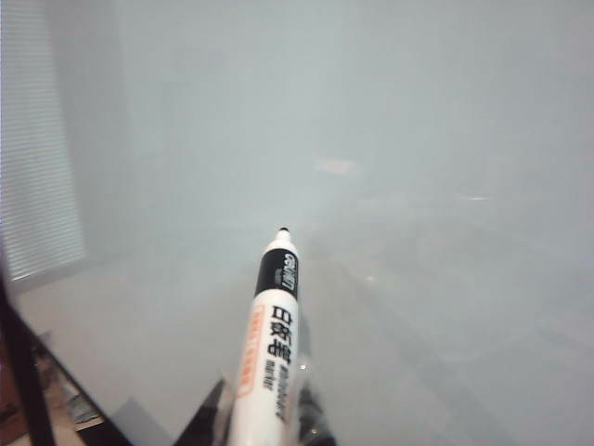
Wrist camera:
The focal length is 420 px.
1. Give me the depth of point [257, 385]. (Unit: millimeters) A rough figure will do.
95 mm
2. Which of point [302, 426] or point [268, 289] is the shorter distance from the camera?
Point [302, 426]
3. Is point [286, 291] in front of point [253, 377], as seen from the camera?
No
4. Please report the distance between the lens and point [221, 407]. (Unit: millimeters) A rough figure will do.
86 mm
5. Would you say point [277, 357] lies more than 140 mm from where the camera is?
No
6. Point [253, 377] from point [221, 407], distance (millimeters)? A rough figure will do.
13 mm
7. Between point [286, 291] and point [268, 289], what's the distance (millimeters)? A rough figure will do.
5 mm
